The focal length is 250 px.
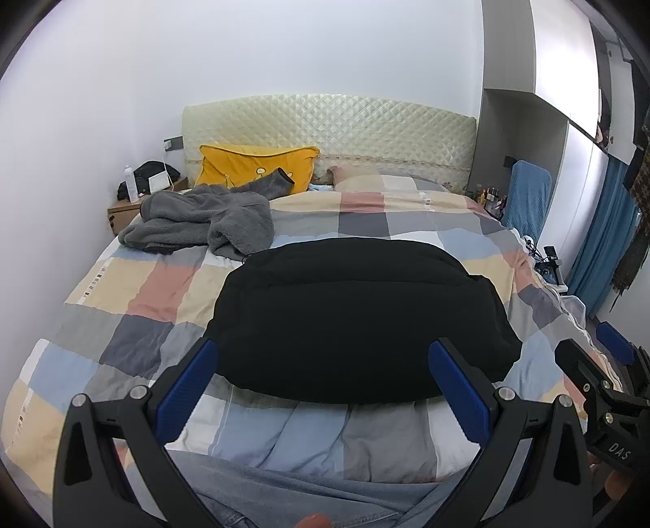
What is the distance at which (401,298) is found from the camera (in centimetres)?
34.9

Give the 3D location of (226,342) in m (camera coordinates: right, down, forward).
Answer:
(-0.128, 0.102, 0.308)

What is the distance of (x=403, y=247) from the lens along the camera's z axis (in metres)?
0.45

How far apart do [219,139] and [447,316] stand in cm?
136.1

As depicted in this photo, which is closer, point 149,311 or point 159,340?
point 159,340

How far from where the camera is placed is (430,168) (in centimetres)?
126.8

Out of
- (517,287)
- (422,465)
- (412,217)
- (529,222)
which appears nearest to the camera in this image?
(422,465)

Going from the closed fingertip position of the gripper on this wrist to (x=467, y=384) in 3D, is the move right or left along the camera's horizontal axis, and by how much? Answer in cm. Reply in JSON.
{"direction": "right", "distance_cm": 5.3}

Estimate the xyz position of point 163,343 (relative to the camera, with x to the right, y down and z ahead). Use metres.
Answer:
(-0.328, 0.158, 0.423)

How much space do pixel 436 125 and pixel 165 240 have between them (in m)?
1.42

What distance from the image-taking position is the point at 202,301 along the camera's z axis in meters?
0.53

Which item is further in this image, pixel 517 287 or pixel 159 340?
pixel 517 287

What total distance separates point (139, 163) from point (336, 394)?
1.84 meters

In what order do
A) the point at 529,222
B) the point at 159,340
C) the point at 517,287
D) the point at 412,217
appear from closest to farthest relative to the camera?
1. the point at 159,340
2. the point at 517,287
3. the point at 412,217
4. the point at 529,222

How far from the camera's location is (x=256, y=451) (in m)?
0.28

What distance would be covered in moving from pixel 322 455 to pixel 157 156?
179.8 centimetres

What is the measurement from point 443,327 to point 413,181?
0.99 metres

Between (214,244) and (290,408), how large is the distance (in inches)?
20.73

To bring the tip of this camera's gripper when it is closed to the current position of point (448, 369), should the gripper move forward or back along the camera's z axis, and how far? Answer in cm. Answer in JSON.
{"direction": "back", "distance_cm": 4.3}

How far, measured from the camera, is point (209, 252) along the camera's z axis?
713 mm

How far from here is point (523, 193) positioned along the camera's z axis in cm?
92.2

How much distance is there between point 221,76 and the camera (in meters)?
1.02

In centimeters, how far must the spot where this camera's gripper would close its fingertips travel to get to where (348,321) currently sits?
20.0

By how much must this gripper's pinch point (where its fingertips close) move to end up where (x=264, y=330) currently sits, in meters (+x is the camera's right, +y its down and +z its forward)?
(-0.076, 0.048, 0.185)

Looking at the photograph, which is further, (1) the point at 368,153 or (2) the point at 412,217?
(1) the point at 368,153

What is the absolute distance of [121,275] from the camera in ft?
1.94

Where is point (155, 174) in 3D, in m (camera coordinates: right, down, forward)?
(-1.023, -0.569, 1.207)
